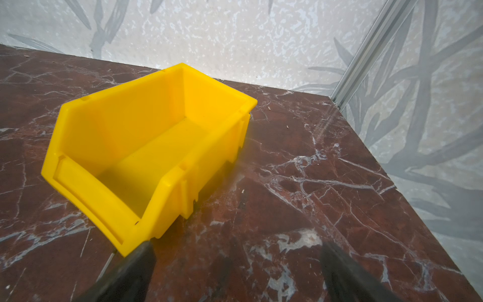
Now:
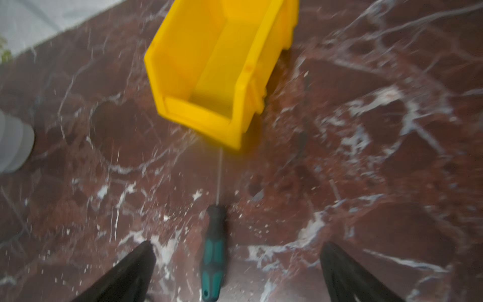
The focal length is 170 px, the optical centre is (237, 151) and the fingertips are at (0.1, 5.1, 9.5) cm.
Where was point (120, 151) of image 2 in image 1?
out of view
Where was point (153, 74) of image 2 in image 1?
[63, 125]
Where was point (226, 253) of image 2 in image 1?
out of view
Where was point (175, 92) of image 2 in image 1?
[83, 158]
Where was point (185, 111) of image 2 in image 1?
[81, 185]
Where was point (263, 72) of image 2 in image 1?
[199, 176]
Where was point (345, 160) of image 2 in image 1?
out of view
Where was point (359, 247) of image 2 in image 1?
out of view
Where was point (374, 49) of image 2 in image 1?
[298, 190]
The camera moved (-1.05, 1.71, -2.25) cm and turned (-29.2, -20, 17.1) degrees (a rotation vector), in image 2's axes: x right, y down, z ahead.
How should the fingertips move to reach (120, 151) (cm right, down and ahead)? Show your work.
In image 1: out of view, so can't triangulate
Depth by eye ≈ 26.6 cm
Right of the camera = (x - centre x) · depth / focal length = (120 - 237) · 26.6 / 170 = -18.3 cm
Down from the camera = (y - centre y) · depth / focal length = (151 - 151) · 26.6 / 170 = 0.0 cm
Offset = (right, down, depth) - fingertips = (-18.3, 0.0, 26.6) - (0.1, 5.1, 9.5) = (-18.4, -5.1, 17.1) cm
Between the fingers? no
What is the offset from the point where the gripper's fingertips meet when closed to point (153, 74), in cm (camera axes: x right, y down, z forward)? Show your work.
In image 1: (63, 125)
Lens distortion: small
With the camera's turn undone = (63, 125) rotated by (29.2, 20, -17.1) degrees = (130, 84)
Shift in x = 130 - 153 = -23 px
Pixels from centre = 130 - 237 = -107 px
Depth = (focal length · move right - pixels from centre · move ahead) / shift = (170 · (-1.05) - (-107) · (-2.25)) / (-23) = (-178.5 - 240.75) / (-23) = -419.25 / (-23) = 18.2 cm
Right of the camera ≈ -9.0 cm
Down from the camera ≈ -7.8 cm
Offset = (right, down, depth) - fingertips = (-9.0, -7.8, 18.2) - (0.1, 5.1, 9.5) = (-9.1, -12.9, 8.7) cm
Between the fingers? no
